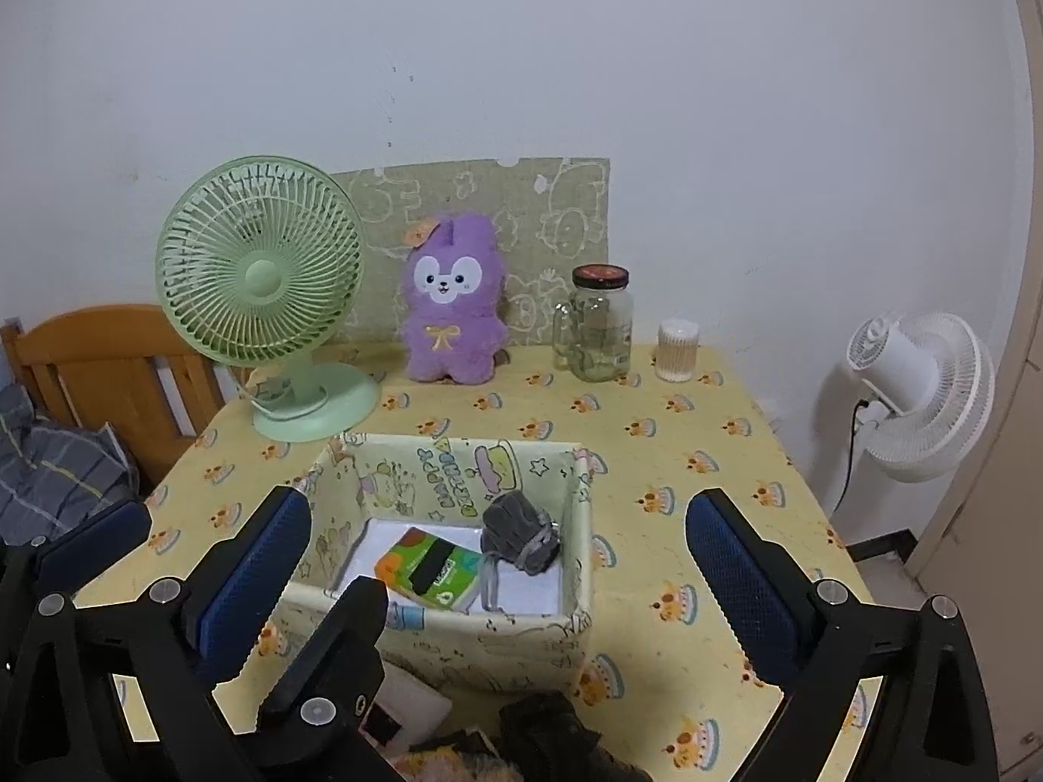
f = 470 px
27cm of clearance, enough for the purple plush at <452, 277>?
yes
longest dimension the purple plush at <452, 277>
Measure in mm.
I make the purple plush at <452, 277> about 221mm.
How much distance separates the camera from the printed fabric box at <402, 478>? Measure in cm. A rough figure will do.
35cm or so.
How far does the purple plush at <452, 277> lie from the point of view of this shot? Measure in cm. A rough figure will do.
58cm or so.
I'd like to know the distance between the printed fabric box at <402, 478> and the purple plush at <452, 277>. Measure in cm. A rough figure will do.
It's about 30cm.
